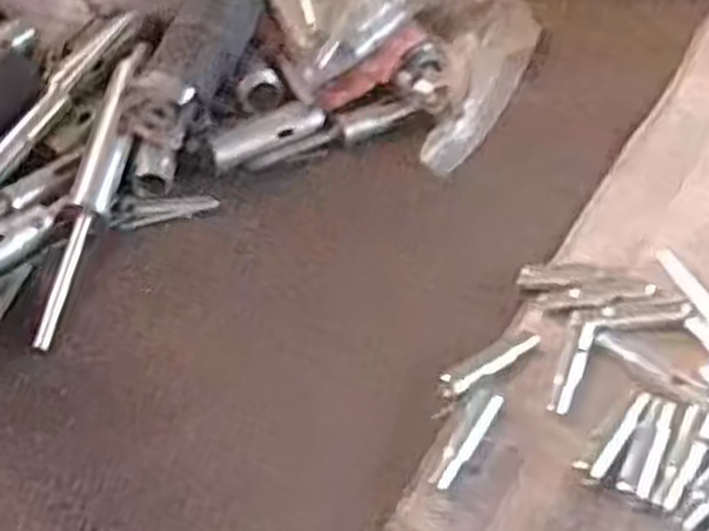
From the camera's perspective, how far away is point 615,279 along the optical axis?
1.594ft

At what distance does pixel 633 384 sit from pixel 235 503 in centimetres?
18.1

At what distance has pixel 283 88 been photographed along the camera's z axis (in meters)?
0.537

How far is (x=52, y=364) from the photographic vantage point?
43.4 centimetres

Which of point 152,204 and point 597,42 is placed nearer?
point 152,204

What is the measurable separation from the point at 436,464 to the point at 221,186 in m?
0.189

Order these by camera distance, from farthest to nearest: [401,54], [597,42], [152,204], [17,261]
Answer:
[597,42]
[401,54]
[152,204]
[17,261]

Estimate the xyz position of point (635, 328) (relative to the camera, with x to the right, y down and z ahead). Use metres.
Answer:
(0.124, 0.026, 0.469)

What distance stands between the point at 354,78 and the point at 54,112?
0.172 meters

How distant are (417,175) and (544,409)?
153 millimetres

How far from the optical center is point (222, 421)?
43.2 centimetres

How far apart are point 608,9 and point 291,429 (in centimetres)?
36.3

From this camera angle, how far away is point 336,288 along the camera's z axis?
487 mm

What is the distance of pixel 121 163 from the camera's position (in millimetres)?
492

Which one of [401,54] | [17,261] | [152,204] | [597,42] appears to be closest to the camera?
[17,261]

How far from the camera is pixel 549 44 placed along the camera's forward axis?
60.5 cm

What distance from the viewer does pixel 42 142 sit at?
502 millimetres

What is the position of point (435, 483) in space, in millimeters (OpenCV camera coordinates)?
(30, 88, 415)

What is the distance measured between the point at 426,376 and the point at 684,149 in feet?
0.689

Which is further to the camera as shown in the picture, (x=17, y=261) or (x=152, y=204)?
(x=152, y=204)

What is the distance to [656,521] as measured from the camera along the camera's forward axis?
1.358ft

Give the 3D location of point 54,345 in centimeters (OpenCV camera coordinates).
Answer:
(-14.3, 3.9, 43.9)

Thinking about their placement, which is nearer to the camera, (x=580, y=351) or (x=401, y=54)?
(x=580, y=351)
